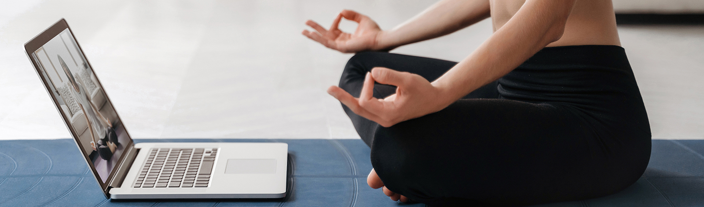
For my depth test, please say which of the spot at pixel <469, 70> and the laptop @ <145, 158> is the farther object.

the laptop @ <145, 158>

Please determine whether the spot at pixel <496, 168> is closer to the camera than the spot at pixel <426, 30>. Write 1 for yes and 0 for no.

1

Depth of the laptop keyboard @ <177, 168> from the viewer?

87.4 centimetres

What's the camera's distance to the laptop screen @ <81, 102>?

81.7 centimetres

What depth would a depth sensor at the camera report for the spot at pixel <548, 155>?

69.9 centimetres

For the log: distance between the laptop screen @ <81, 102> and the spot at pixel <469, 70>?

51.7 centimetres

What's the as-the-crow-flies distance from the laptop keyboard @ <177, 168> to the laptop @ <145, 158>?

6.8 centimetres

